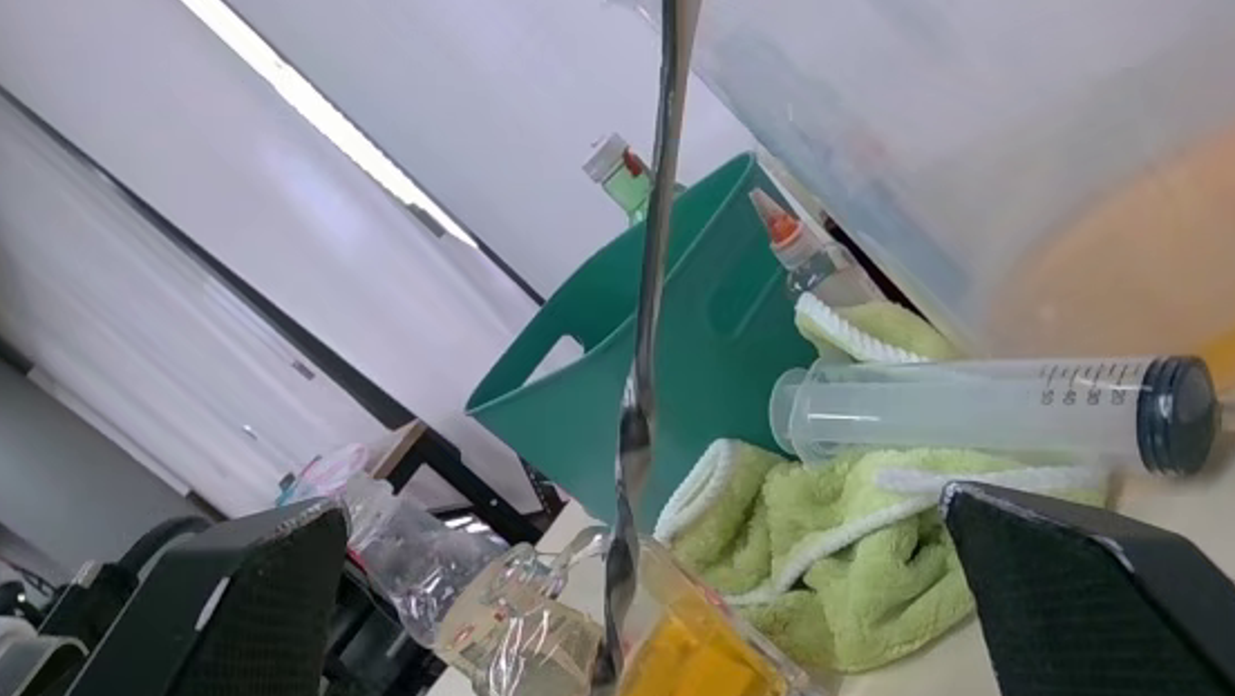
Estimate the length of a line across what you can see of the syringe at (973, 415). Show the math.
Real span ≈ 17.5 cm
Opposite edges: (772, 415), (1218, 415)
Apparent span = 1218 − 772 = 446 px
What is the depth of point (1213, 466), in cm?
30.4
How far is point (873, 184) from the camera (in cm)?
34.2
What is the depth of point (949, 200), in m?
0.325
